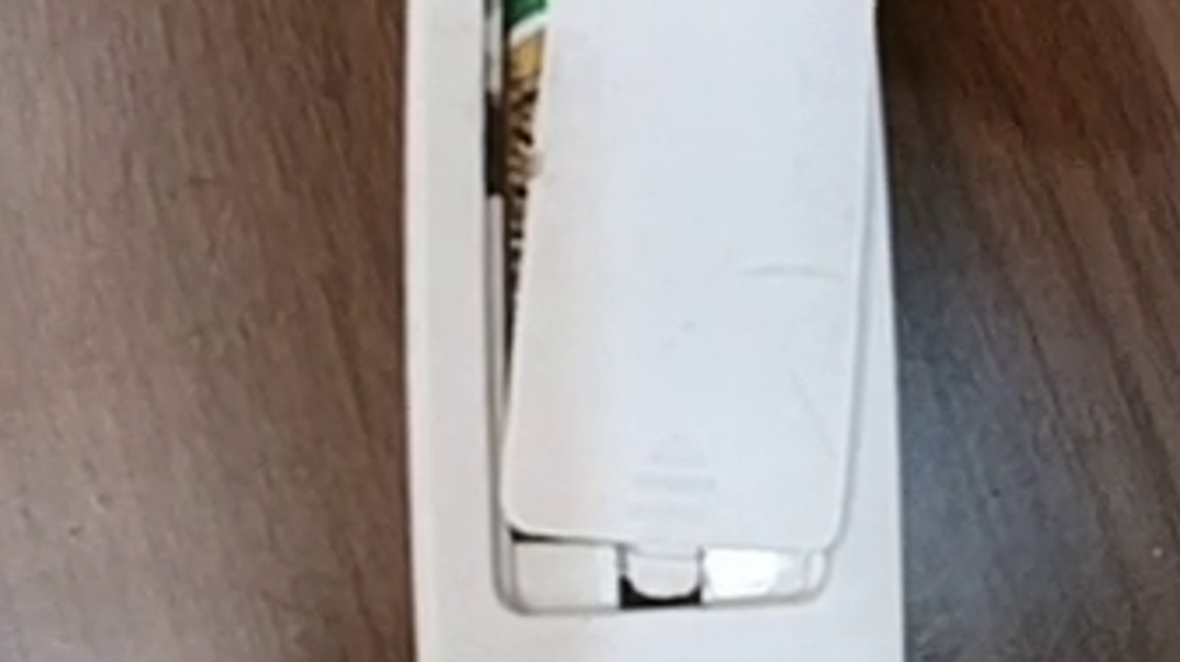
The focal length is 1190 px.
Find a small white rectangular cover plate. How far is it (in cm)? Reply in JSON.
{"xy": [688, 309], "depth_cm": 8.1}
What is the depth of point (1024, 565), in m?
0.103
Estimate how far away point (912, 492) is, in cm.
10.3
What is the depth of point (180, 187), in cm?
10.1
